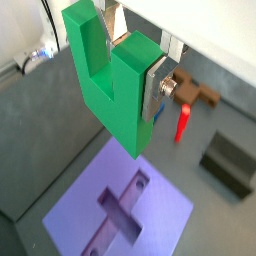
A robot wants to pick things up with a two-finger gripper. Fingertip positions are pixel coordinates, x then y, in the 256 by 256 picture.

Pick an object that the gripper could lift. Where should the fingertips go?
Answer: [[175, 116], [190, 124]]

